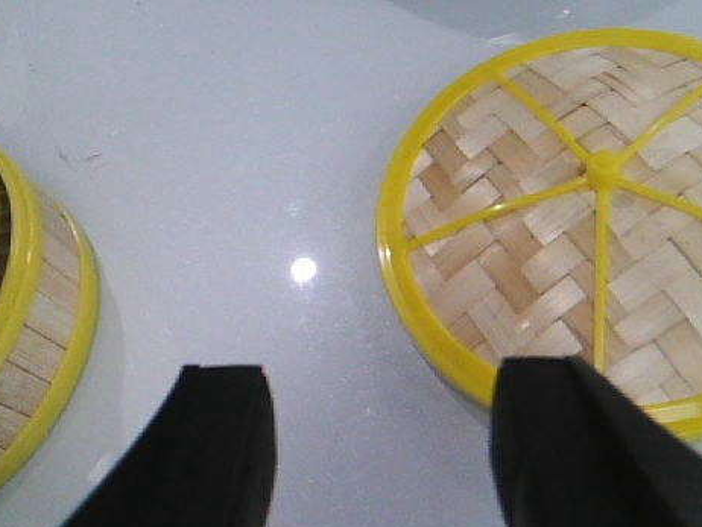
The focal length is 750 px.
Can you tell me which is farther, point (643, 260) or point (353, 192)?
point (353, 192)

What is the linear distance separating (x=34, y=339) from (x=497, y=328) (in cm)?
22.0

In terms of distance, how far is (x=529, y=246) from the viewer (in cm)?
33.6

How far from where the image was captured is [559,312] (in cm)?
32.4

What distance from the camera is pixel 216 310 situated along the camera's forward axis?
0.401m

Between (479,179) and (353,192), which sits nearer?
(479,179)

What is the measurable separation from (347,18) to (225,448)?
1.419 feet

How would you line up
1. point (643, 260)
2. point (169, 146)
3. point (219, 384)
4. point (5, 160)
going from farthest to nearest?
point (169, 146), point (5, 160), point (643, 260), point (219, 384)

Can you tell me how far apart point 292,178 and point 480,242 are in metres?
0.132

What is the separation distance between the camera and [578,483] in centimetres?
8.4

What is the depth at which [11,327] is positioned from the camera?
13.91 inches

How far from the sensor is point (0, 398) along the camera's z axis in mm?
357

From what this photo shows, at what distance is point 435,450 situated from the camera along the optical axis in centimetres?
34.1

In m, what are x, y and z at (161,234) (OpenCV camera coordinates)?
(-0.109, -0.017, 0.433)

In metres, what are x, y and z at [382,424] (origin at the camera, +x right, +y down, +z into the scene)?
(0.014, 0.074, 0.352)

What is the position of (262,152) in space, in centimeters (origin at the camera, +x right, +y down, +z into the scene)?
(-5.3, -6.6, 44.5)

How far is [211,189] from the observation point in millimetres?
440

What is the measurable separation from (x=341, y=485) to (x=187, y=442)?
0.269 metres

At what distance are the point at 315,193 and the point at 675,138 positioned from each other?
0.189 metres

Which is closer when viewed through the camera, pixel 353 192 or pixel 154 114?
pixel 353 192

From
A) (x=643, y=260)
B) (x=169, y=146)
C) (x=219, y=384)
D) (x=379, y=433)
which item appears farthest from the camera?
(x=169, y=146)

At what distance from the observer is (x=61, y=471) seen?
0.380 meters

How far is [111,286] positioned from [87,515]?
364 millimetres
